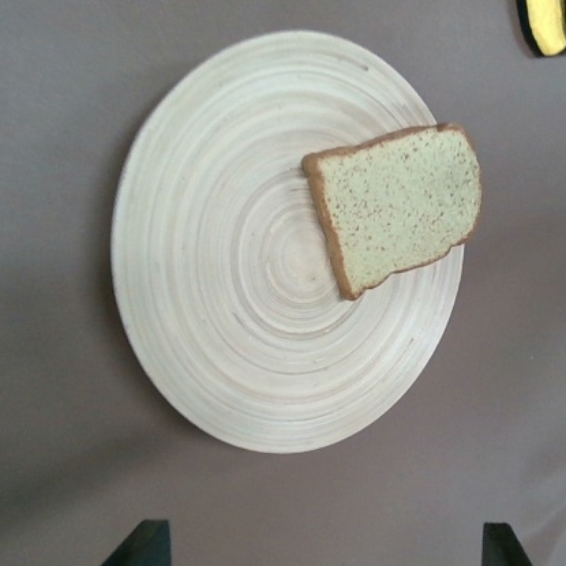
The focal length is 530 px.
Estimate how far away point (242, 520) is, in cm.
43.1
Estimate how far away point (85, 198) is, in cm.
31.3
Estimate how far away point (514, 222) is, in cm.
58.5
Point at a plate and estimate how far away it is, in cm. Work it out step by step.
Position in the image: (243, 333)
Edges: (240, 43), (325, 445)
Size in the image = sqrt((325 - 240)^2 + (445 - 43)^2) = 411 px
Physical size: about 28.9 cm
Depth = focal length * physical size / size in the image = 530 * 28.9 / 411 = 37.3 cm
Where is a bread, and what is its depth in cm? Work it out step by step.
Position in the image: (394, 197)
Edges: (382, 136), (420, 264)
Size in the image = sqrt((420 - 382)^2 + (264 - 136)^2) = 134 px
Physical size: about 10.7 cm
Depth = focal length * physical size / size in the image = 530 * 10.7 / 134 = 42.3 cm
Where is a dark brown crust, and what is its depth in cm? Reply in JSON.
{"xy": [310, 162], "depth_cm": 37.6}
